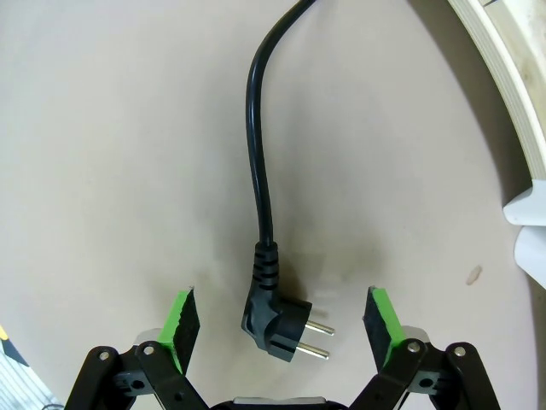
Question: Tell me how far into the scene the plug at (x=275, y=318) sits, measured from the camera.
1: 6.1 inches
2: 23.6 inches
3: 12.0 inches
4: 3.1 inches
Answer: 1

Question: Work out how far point (x=437, y=392) is from the plug at (x=275, y=318).
1: 9.7 inches
2: 3.6 inches
3: 5.9 inches
Answer: 2

Question: Tell me if point (x=89, y=228) is nearer to the camera than 5 inches.
1: No
2: Yes
Answer: 1

Question: how far is point (x=89, y=228) from point (x=289, y=19) in real life
1: 6.7 inches
2: 3.6 inches
Answer: 1

Question: Report the point-to-point distance between point (x=263, y=30) and point (x=396, y=66).
1: 5.2 inches
2: 3.1 inches
3: 8.7 inches
Answer: 2

Question: Check whether the distance from the camera to point (x=396, y=66) exceeds 10 inches.
1: No
2: Yes
Answer: 1

Question: If I'm looking through this camera, how far away is point (x=289, y=19)?
1: 5.6 inches
2: 48.3 inches
3: 11.5 inches
4: 23.6 inches
Answer: 1

Question: Which of these two is further from the camera: point (x=256, y=271), point (x=437, y=392)?
1: point (x=256, y=271)
2: point (x=437, y=392)
Answer: 1

